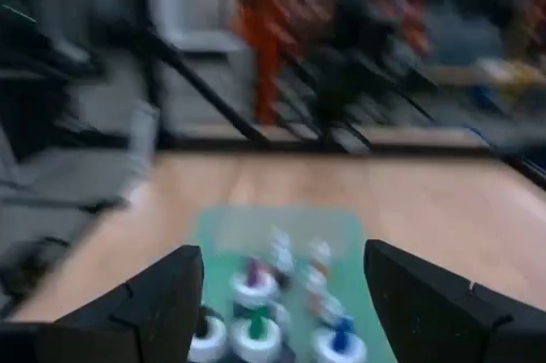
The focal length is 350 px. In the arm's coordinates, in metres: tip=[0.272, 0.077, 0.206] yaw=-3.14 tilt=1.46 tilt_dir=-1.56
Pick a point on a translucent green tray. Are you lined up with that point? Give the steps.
Translucent green tray: at (234, 229)
Where the gripper would land if lowered vertically: below the image
Gap right in the image ~ -0.043 m
Gap up in the image ~ 0.302 m
Image right, in the arm's axes = (cos(yaw), sin(yaw)) = (cos(-3.14), sin(-3.14)) = (-1.000, -0.002)
Image up, in the arm's axes = (-sin(yaw), cos(yaw)) = (0.002, -1.000)
Move = gap right * image right + gap up * image up = -0.043 * (-1.000, -0.002) + 0.302 * (0.002, -1.000) = (0.044, -0.302) m
New position = tip + move = (0.272, 0.077) + (0.044, -0.302) = (0.316, -0.225) m
Distance to move = sqrt(0.044**2 + (-0.302)**2) = 0.305 m
Lined up (within 0.02 m)? 0.305 >= 0.02, so no
